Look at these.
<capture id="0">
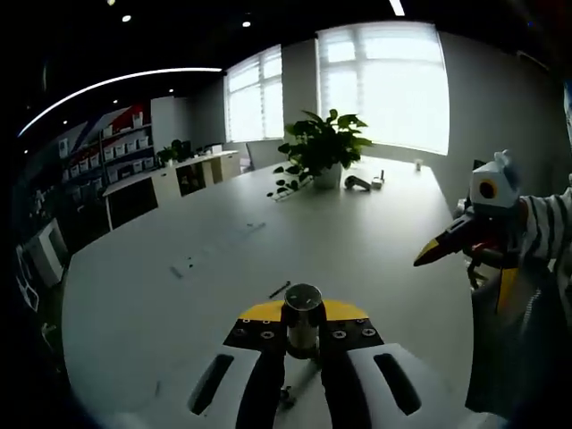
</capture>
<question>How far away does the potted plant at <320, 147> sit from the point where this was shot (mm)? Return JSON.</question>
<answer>{"result_mm": 739}</answer>
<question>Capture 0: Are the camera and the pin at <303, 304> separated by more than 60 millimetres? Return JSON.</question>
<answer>{"result": true}</answer>
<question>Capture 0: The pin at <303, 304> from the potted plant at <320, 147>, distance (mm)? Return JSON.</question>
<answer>{"result_mm": 730}</answer>
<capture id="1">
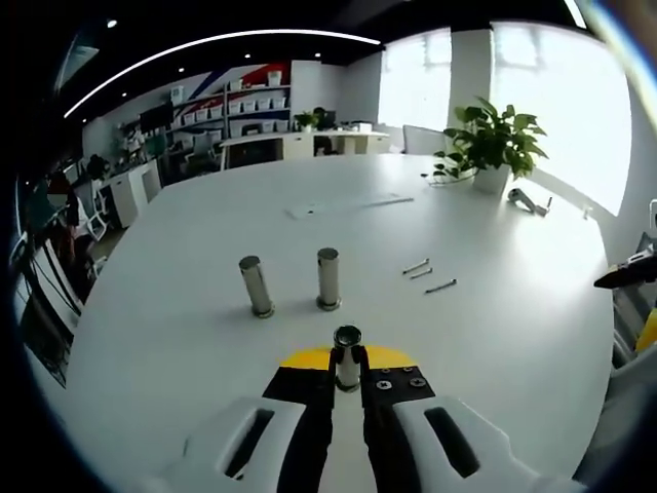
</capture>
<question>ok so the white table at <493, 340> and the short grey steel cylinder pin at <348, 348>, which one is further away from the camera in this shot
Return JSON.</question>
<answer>{"result": "white table"}</answer>
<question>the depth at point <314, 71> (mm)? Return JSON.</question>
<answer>{"result_mm": 3925}</answer>
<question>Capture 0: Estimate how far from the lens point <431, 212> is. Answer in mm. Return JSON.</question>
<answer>{"result_mm": 594}</answer>
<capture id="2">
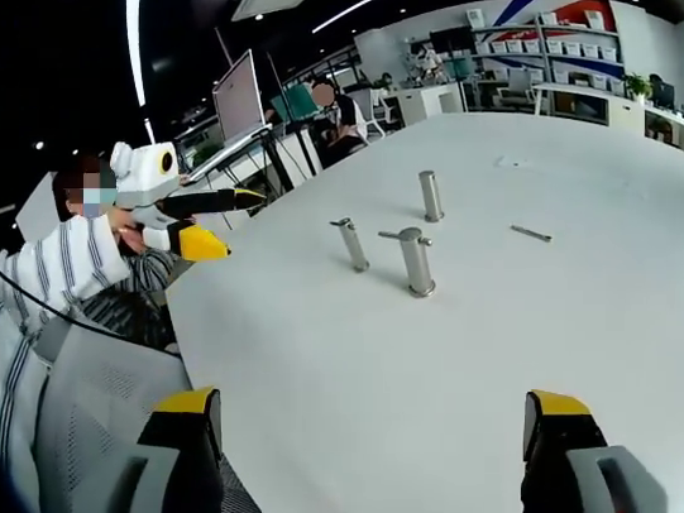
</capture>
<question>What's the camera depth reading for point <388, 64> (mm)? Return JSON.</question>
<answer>{"result_mm": 4499}</answer>
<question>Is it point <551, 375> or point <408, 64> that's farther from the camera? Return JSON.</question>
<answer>{"result": "point <408, 64>"}</answer>
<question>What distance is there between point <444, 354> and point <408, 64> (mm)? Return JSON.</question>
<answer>{"result_mm": 5907}</answer>
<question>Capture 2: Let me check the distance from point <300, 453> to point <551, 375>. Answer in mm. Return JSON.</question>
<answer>{"result_mm": 193}</answer>
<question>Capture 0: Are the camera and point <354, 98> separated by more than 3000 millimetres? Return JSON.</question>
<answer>{"result": false}</answer>
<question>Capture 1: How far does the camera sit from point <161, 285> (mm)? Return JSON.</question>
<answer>{"result_mm": 225}</answer>
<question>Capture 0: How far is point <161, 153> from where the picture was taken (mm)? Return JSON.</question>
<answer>{"result_mm": 2382}</answer>
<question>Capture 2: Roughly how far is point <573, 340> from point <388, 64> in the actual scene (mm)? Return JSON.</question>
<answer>{"result_mm": 6024}</answer>
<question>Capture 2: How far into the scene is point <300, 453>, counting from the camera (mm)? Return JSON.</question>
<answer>{"result_mm": 156}</answer>
